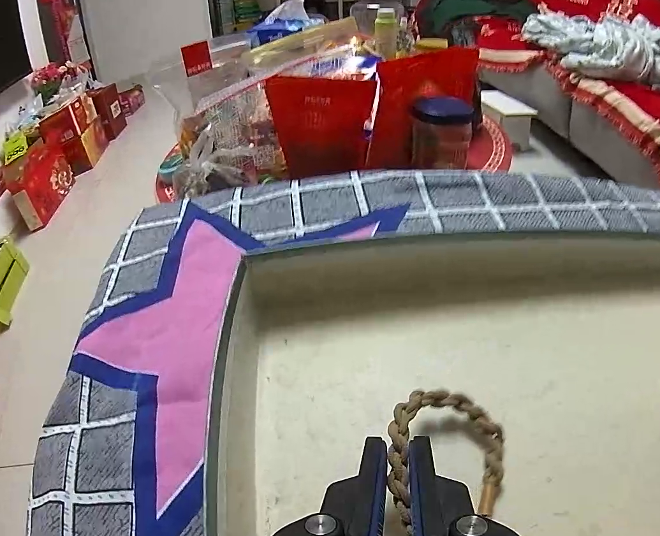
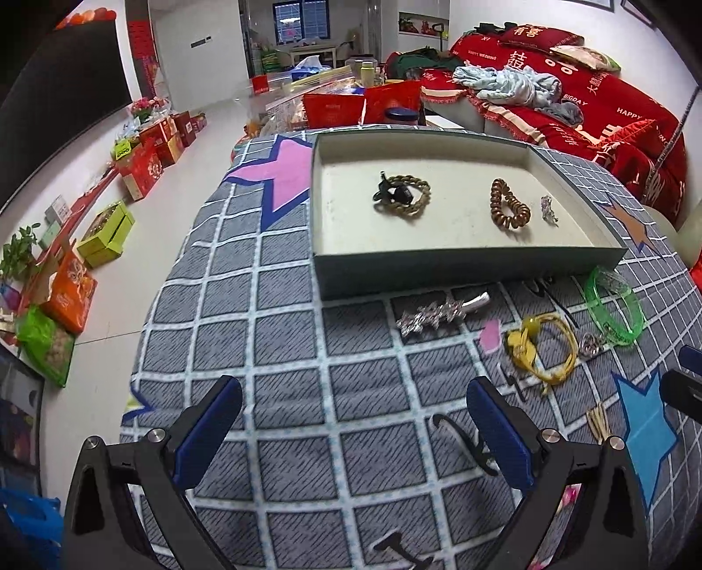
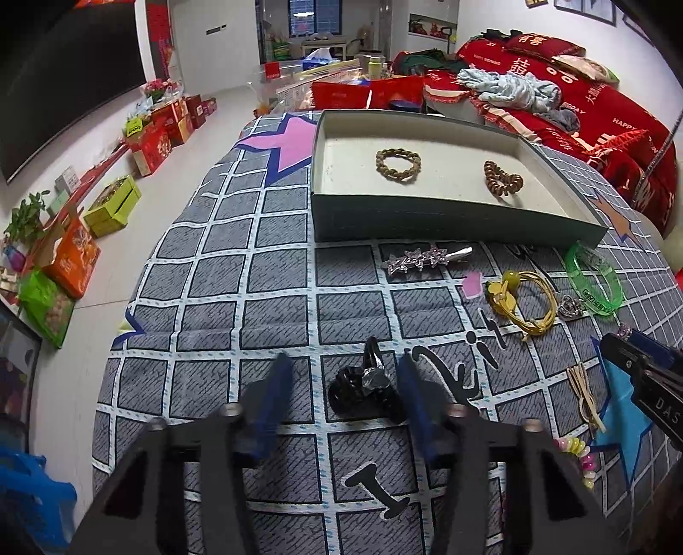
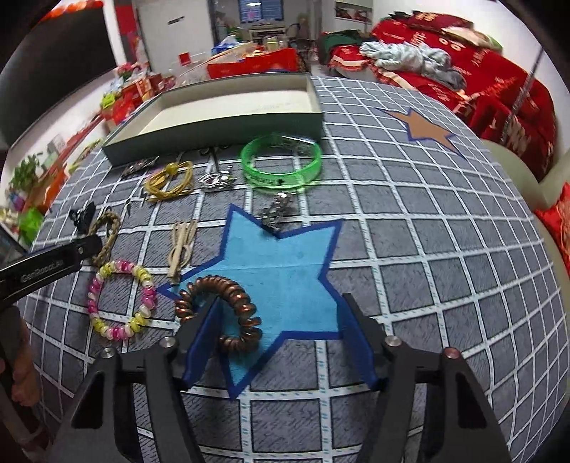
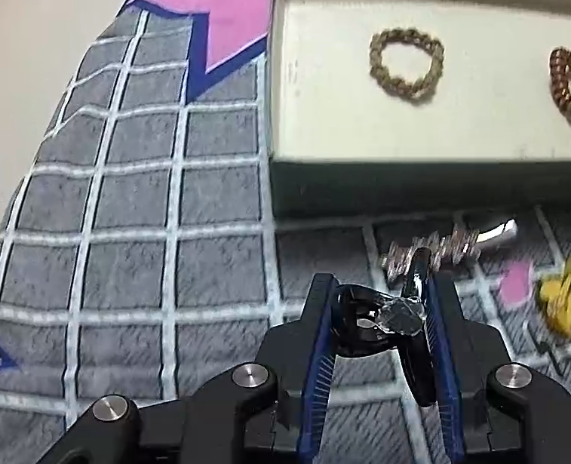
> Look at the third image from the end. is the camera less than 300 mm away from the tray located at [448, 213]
yes
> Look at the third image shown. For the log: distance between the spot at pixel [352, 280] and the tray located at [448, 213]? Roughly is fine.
The segment joining the spot at pixel [352, 280] and the tray located at [448, 213] has a length of 79 mm.
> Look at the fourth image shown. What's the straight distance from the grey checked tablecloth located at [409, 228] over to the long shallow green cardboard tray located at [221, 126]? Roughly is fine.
distance from the grey checked tablecloth located at [409, 228] to the long shallow green cardboard tray located at [221, 126] is roughly 204 mm
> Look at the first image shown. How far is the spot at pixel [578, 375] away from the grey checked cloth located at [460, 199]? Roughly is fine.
distance from the spot at pixel [578, 375] to the grey checked cloth located at [460, 199] is roughly 149 mm
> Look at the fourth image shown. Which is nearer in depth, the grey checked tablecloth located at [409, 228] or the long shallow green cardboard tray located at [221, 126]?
In the depth comparison of the grey checked tablecloth located at [409, 228] and the long shallow green cardboard tray located at [221, 126], the closer one is the grey checked tablecloth.
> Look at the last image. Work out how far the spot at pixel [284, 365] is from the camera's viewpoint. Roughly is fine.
Measured from the camera, the spot at pixel [284, 365] is 88 mm away.
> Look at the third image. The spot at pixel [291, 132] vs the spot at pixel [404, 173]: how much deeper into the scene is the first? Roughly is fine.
Depth-wise, the spot at pixel [291, 132] exceeds the spot at pixel [404, 173] by 91 mm.
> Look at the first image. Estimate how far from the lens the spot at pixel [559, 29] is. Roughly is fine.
The spot at pixel [559, 29] sits 1168 mm from the camera.
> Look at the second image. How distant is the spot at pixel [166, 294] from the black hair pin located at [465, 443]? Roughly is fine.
distance from the black hair pin located at [465, 443] to the spot at pixel [166, 294] is roughly 226 mm
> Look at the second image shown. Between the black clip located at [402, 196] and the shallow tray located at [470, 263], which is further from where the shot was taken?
For the shallow tray located at [470, 263] versus the black clip located at [402, 196], the deeper object is the black clip.
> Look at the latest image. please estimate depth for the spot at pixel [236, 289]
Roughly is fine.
Looking through the camera, the spot at pixel [236, 289] is about 189 mm away.
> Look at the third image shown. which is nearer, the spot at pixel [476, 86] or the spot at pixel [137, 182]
Of the spot at pixel [476, 86] and the spot at pixel [137, 182], the lower depth value goes to the spot at pixel [476, 86].
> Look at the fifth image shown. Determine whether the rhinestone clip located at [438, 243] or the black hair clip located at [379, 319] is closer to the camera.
Checking the rhinestone clip located at [438, 243] against the black hair clip located at [379, 319], the one with less depth is the black hair clip.
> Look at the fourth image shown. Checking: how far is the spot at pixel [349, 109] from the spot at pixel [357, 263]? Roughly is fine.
Between the spot at pixel [349, 109] and the spot at pixel [357, 263], the distance is 261 mm.
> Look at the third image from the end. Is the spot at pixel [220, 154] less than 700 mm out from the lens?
no
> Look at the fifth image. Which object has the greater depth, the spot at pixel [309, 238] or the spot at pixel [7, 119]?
In terms of distance to the camera, between the spot at pixel [309, 238] and the spot at pixel [7, 119] the larger belongs to the spot at pixel [7, 119].
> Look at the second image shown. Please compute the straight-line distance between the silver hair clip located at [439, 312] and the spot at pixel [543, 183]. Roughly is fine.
The real-world distance between the silver hair clip located at [439, 312] and the spot at pixel [543, 183] is approximately 279 mm.
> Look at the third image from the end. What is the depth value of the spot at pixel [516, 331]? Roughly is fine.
The spot at pixel [516, 331] has a depth from the camera of 137 mm.
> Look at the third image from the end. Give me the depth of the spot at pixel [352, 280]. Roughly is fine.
In camera coordinates, the spot at pixel [352, 280] has a depth of 159 mm.
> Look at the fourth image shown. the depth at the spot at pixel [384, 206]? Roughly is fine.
In camera coordinates, the spot at pixel [384, 206] has a depth of 166 mm.
